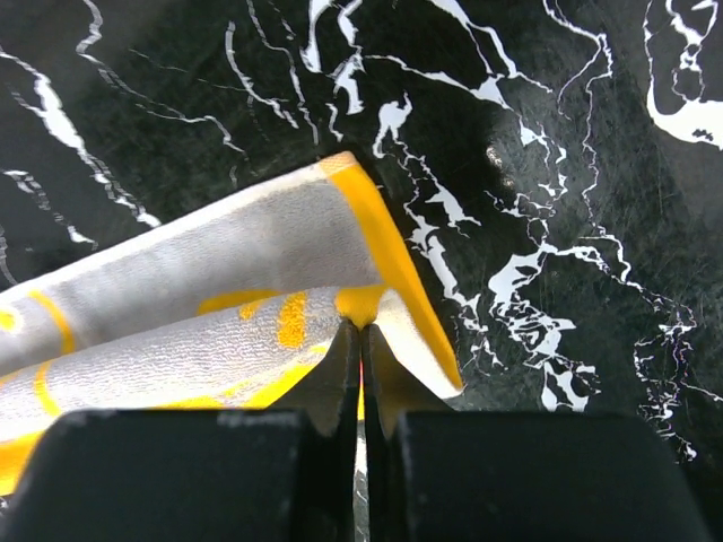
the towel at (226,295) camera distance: 20.1 cm
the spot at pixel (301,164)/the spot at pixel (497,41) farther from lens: the spot at pixel (301,164)
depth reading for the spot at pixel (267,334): 16.8 cm
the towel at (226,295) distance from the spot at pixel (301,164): 7.1 cm
